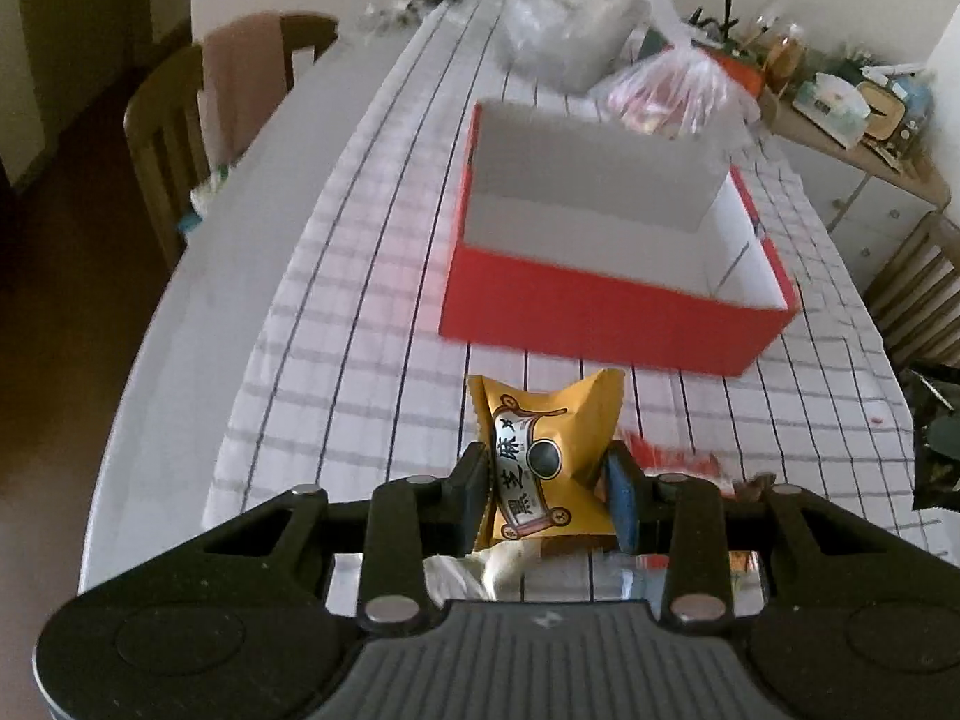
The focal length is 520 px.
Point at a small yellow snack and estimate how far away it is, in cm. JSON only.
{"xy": [545, 443], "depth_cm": 13.6}
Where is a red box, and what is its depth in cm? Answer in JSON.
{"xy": [604, 244], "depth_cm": 53.9}
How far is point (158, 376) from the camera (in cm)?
31.9
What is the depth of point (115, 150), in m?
1.499
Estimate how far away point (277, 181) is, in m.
0.479
